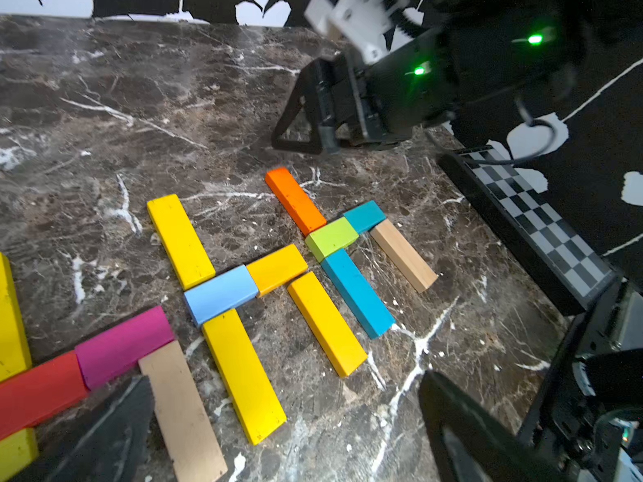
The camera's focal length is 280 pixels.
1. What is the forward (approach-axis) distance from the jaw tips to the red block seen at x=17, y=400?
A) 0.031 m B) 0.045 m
B
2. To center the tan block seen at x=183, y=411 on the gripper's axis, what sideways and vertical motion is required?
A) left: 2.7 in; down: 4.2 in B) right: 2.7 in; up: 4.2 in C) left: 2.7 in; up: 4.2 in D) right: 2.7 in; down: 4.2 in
A
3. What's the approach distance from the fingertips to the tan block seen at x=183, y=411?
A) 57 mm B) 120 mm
A
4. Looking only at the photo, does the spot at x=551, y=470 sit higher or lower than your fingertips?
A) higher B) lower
B
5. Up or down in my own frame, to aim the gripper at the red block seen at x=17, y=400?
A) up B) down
B
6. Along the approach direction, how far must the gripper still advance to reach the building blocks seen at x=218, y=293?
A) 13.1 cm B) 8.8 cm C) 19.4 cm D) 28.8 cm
A
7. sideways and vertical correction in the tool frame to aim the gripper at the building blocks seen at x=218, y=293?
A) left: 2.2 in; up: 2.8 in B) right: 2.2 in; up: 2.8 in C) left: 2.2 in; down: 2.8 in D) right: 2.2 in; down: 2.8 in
C
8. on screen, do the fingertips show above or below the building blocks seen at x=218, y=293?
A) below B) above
A
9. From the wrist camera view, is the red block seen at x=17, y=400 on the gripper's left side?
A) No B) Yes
B
